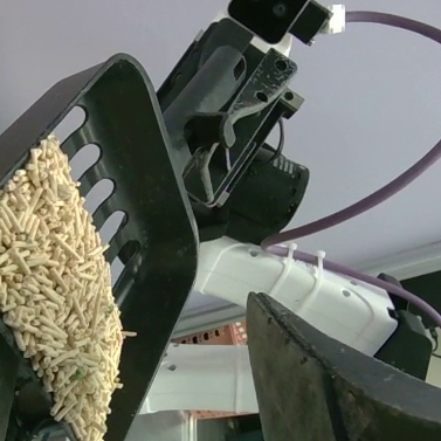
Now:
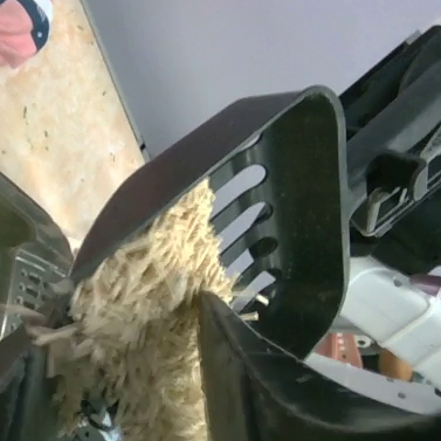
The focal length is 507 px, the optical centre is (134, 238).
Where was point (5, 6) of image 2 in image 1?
out of view
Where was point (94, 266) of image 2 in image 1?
moved
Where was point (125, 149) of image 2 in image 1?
out of view
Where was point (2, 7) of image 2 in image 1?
out of view
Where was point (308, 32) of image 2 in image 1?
hidden
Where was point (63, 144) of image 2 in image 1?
out of view
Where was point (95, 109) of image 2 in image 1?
out of view
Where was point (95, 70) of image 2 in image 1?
out of view
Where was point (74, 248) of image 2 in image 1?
out of view
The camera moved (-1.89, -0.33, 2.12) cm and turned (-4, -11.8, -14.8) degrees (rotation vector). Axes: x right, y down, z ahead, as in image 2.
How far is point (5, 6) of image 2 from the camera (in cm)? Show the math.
Match in image 1: out of view, so can't triangulate
Depth ≈ 38.0 cm
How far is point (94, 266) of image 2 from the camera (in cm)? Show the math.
Match in image 1: it moved, so can't triangulate
Depth ≈ 11.0 cm
